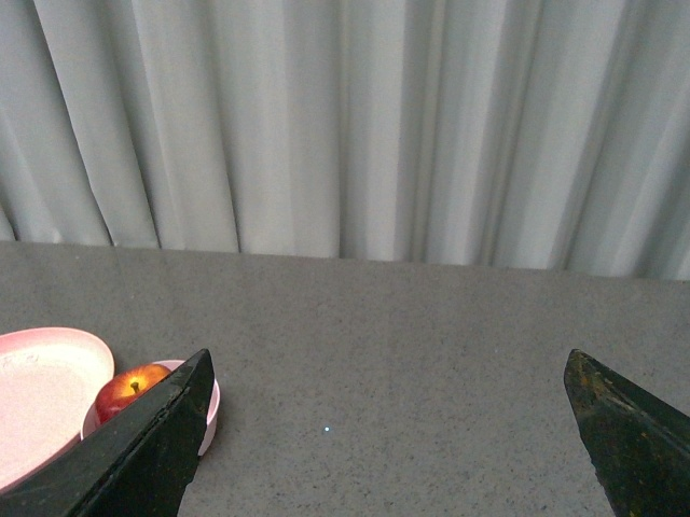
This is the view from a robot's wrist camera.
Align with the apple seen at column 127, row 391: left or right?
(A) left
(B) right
(A) left
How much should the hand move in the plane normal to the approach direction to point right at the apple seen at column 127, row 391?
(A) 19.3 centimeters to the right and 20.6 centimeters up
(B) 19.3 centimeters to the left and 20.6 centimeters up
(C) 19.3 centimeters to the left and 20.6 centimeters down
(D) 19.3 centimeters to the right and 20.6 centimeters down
(C) 19.3 centimeters to the left and 20.6 centimeters down
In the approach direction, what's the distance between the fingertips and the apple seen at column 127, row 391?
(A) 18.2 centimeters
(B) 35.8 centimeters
(A) 18.2 centimeters
